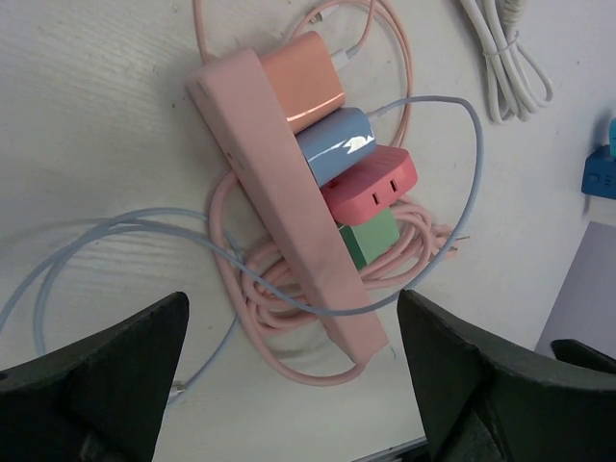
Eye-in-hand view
Relative to my gripper, is the pink power strip at pixel <232, 91> on the left or the right?
Answer: Left.
Please tell me the depth of the pink power strip at pixel <232, 91> as seen from the camera.
Answer: About 16.0 cm.
